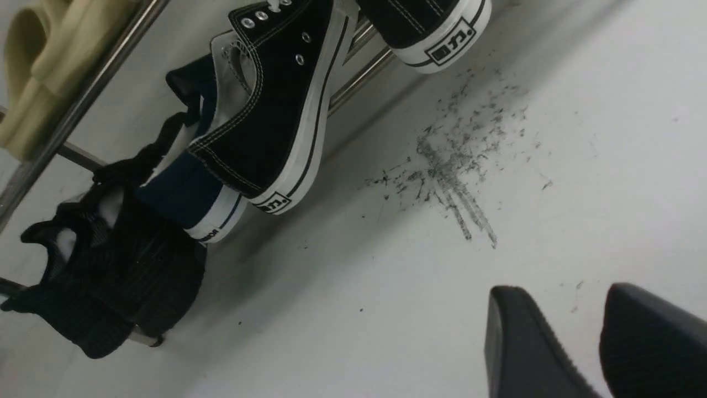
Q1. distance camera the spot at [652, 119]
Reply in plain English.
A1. Its depth is about 28.0 cm.

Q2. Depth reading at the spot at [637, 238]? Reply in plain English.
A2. Somewhere near 25.4 cm.

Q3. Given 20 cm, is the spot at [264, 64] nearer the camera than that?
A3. No.

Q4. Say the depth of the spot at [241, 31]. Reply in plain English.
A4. I'd say 32.8 cm.

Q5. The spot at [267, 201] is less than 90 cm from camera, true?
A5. Yes.

